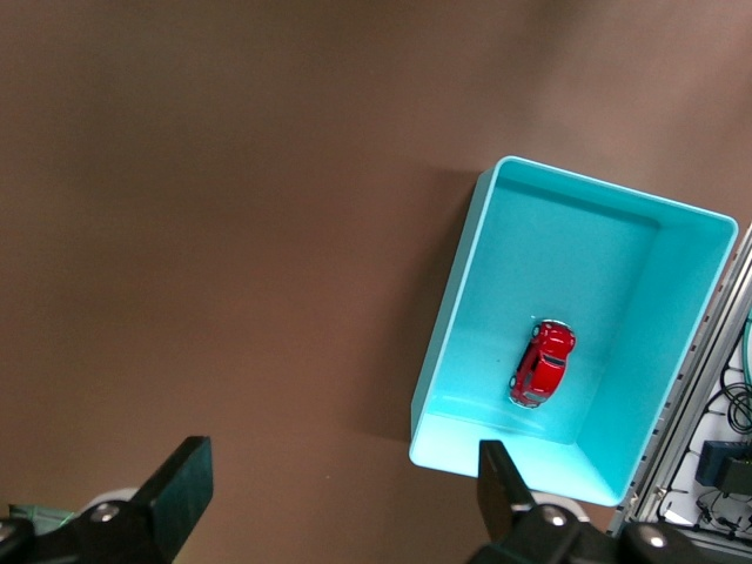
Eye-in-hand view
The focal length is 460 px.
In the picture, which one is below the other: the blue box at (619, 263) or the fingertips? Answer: the fingertips
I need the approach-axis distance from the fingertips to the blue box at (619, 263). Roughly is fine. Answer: 33 cm
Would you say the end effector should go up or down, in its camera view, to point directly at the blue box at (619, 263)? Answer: up
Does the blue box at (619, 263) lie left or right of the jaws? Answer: right
